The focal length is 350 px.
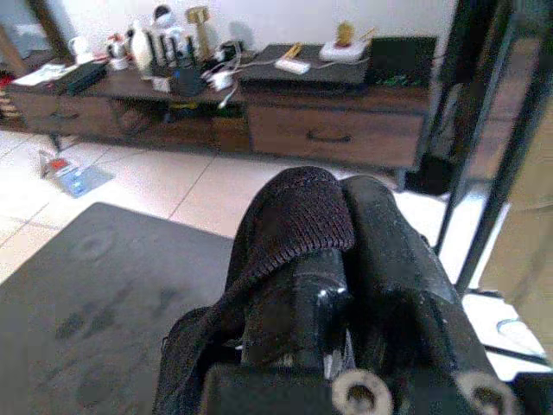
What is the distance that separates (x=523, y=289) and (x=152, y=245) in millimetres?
716

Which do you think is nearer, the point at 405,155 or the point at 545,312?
the point at 545,312

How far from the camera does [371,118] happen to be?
951 millimetres

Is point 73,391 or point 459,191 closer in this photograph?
point 73,391

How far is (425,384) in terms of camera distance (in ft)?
0.18

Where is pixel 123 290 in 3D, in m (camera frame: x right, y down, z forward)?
(-0.253, 0.141, 0.566)

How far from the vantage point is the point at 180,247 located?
0.62 meters

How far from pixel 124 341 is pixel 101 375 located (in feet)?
0.17

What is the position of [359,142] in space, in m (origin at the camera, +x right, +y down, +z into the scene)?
(0.239, -0.182, 1.011)

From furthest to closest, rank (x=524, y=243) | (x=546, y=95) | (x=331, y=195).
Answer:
(x=524, y=243)
(x=546, y=95)
(x=331, y=195)

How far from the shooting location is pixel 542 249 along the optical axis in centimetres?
59.7

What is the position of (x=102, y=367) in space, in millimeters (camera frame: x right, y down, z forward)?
(-245, 228, 483)

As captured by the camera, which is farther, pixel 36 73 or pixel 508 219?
pixel 36 73

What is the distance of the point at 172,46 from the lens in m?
1.10

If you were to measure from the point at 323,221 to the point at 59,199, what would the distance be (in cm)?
146.4

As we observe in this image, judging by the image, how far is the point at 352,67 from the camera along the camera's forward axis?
1.02 meters

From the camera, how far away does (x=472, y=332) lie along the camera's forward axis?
0.226 feet

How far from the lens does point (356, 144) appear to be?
101.8 centimetres

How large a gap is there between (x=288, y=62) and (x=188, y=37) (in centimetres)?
35.5

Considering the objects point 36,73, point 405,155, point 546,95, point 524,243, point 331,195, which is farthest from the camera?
point 36,73

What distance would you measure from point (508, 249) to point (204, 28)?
1.13 m

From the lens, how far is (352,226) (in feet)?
0.22

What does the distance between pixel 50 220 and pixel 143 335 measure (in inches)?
36.26
